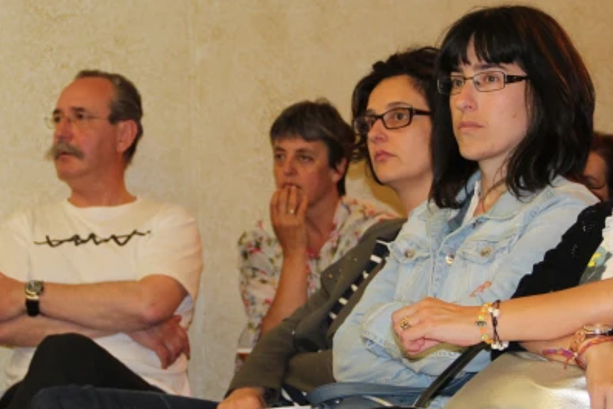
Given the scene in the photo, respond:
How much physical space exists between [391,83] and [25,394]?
3.84 ft

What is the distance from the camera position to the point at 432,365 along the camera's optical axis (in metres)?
2.43

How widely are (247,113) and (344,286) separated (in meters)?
1.49

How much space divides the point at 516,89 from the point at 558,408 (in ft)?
2.77

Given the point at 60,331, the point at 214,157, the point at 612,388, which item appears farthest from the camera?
the point at 214,157

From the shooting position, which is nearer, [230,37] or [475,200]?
[475,200]

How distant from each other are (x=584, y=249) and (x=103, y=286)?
1.72m

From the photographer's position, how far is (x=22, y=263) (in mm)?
3747

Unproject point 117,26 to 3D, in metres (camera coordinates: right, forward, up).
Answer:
(-0.63, 4.15, 0.60)

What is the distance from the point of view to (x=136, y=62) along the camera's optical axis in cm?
418

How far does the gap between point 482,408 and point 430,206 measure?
78cm

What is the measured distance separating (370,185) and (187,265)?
1.02 m

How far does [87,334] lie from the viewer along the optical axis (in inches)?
143

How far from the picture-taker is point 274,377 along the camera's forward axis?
9.52 feet

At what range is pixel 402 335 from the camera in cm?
207

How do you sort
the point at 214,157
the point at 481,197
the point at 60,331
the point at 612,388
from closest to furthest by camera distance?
1. the point at 612,388
2. the point at 481,197
3. the point at 60,331
4. the point at 214,157

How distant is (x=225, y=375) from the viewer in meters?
4.29

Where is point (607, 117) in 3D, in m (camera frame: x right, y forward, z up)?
(1.17, 4.94, 0.34)

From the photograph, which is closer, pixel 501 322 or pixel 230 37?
pixel 501 322

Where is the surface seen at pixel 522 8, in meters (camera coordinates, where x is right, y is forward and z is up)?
(0.44, 2.55, 0.40)

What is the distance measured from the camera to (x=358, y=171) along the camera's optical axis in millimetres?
4499

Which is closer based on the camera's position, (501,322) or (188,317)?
(501,322)

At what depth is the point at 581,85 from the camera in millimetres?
2517
